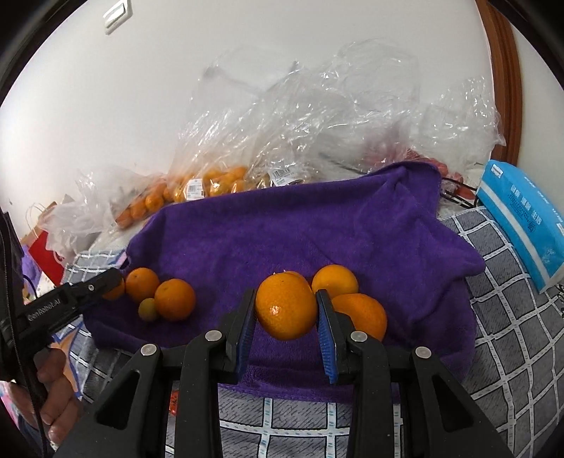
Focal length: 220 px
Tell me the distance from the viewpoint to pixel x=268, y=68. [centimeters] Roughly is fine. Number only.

28

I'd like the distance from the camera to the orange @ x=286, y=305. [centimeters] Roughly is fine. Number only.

10

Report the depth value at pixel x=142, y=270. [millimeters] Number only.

196

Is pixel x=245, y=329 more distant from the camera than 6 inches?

nope

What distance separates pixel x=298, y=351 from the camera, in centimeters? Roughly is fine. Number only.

14

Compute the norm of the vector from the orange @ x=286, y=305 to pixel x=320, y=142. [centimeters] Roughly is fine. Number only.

22

